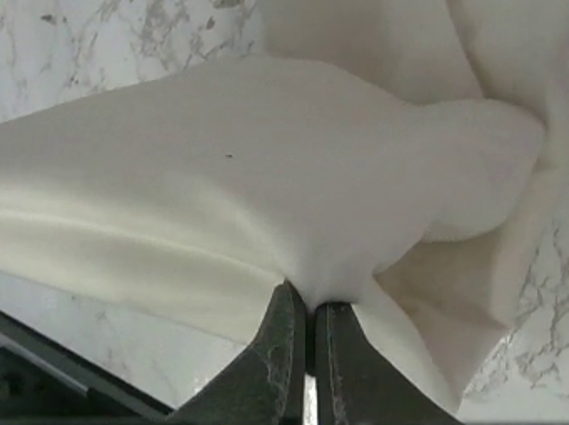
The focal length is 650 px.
The camera's distance to the spot at pixel column 161, row 412 comes out to 20 inches.
Looking at the spot at pixel column 309, row 20 and the spot at pixel column 140, row 269, the one further back is the spot at pixel column 309, row 20.
The real-world distance between the spot at pixel column 161, row 412 and the spot at pixel column 140, row 269 is approximately 15 inches.
By my estimate, the spot at pixel column 194, row 215 is 7 inches from the camera.
The real-world distance between the spot at pixel column 211, row 264 and the spot at pixel column 44, row 242 is approximately 2 inches.
In camera coordinates, the spot at pixel column 44, row 242 has a depth of 8 inches.
The distance from the spot at pixel column 309, row 20 to the spot at pixel column 50, row 345 is 17 inches.
